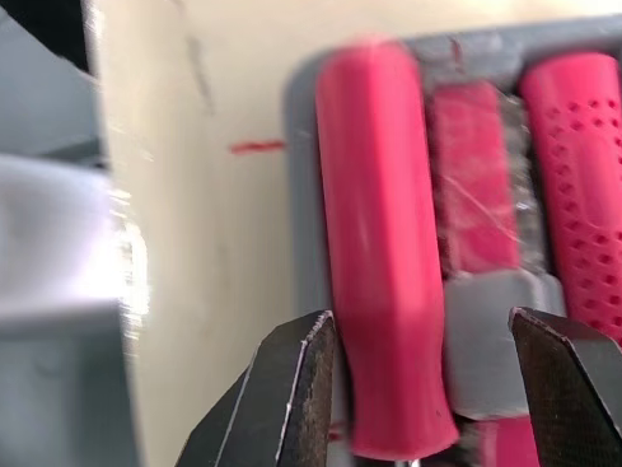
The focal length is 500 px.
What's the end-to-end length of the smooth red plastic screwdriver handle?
3.3 inches end to end.
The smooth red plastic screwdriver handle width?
0.9 inches wide.
